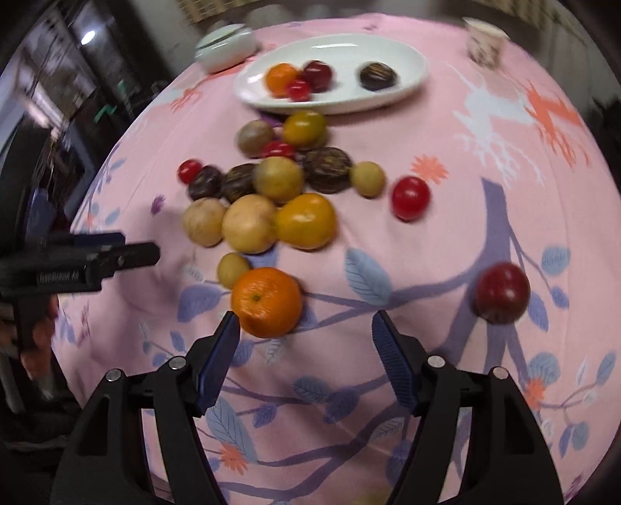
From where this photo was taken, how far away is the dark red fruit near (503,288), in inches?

about 4.1 inches

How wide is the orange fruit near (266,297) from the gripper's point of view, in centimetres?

about 4.3 centimetres

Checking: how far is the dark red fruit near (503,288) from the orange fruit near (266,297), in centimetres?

about 14.2 centimetres

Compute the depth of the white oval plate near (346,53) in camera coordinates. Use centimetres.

about 27.5 centimetres

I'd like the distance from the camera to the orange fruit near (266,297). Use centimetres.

about 13.4 centimetres

